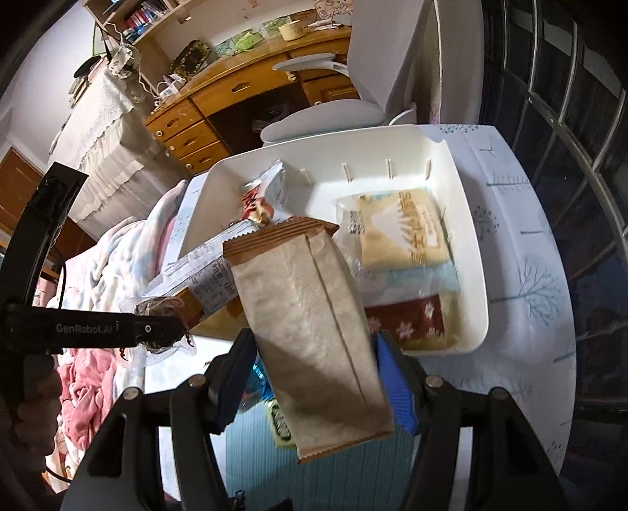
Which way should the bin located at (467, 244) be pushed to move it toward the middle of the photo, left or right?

left

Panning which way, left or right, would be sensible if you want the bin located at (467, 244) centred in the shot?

right

